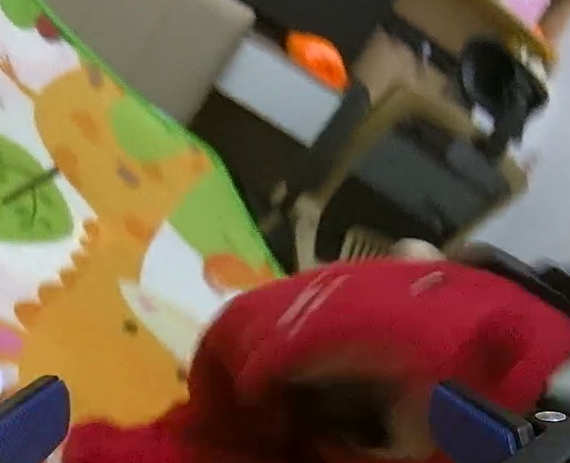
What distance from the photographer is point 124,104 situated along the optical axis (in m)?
0.750

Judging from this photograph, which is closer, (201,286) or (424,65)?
(201,286)

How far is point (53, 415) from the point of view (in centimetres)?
11.4

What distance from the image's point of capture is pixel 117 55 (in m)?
1.326

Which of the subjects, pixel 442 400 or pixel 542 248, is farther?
pixel 542 248

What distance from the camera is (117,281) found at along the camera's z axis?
51.0cm

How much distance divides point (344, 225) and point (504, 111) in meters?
0.428

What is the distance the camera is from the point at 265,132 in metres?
1.557

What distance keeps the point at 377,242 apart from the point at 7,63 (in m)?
0.919

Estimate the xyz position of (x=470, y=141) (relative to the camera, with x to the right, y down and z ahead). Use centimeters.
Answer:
(38.4, -18.6, 111.5)

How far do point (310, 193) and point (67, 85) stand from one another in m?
0.606

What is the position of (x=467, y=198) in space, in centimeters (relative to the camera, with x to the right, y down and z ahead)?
(42.9, -7.8, 127.9)

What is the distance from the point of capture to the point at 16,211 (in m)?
0.495

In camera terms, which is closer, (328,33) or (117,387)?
(117,387)

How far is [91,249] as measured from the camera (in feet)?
1.740

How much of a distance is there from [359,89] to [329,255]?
0.368 m

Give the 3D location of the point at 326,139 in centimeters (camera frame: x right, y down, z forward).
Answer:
(8.0, -17.8, 108.5)

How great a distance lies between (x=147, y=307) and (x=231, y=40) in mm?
1032

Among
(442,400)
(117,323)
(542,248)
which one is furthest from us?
(542,248)

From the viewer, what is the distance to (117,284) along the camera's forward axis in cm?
50.6

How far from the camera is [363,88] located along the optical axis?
109.2cm

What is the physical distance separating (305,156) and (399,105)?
212 mm

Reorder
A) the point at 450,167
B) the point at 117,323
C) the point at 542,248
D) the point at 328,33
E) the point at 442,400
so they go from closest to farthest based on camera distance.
the point at 442,400
the point at 117,323
the point at 450,167
the point at 542,248
the point at 328,33
